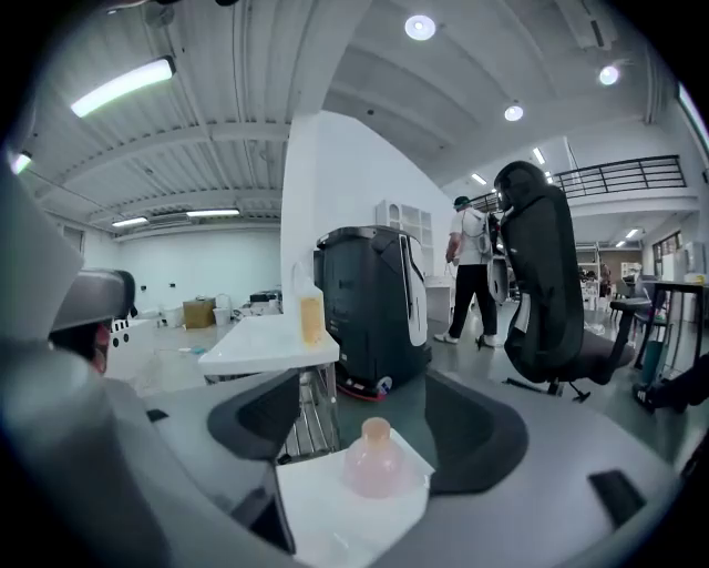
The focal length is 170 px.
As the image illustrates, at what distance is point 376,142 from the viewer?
228.9 cm

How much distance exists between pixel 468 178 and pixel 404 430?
6.67 metres

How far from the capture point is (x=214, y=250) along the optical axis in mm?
3255

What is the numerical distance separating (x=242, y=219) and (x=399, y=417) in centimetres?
473.3

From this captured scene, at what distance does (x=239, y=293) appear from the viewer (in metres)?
3.56

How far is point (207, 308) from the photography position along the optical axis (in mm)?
2973

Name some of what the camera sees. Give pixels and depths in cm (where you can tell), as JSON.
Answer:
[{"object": "black machine", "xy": [371, 323], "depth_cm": 89.7}, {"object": "standing person", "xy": [471, 266], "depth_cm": 141.2}, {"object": "small pink bottle", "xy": [376, 459]}, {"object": "orange soap dispenser", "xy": [312, 314], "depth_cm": 55.3}, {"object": "white sink counter", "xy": [332, 520]}]

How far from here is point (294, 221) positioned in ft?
3.78

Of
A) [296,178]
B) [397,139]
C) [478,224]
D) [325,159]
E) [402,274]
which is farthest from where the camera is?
[397,139]

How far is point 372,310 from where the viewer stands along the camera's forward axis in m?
0.90

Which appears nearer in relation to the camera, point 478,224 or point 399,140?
point 478,224

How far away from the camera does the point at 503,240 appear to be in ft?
2.19

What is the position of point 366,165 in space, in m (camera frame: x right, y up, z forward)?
(0.122, 1.844, 2.212)

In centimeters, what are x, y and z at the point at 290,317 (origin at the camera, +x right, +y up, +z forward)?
(-44.3, -20.2, 104.6)

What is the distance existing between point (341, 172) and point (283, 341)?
2.29 meters

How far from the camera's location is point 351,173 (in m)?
2.11

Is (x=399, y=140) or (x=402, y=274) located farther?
(x=399, y=140)

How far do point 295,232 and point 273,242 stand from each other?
3.22 meters
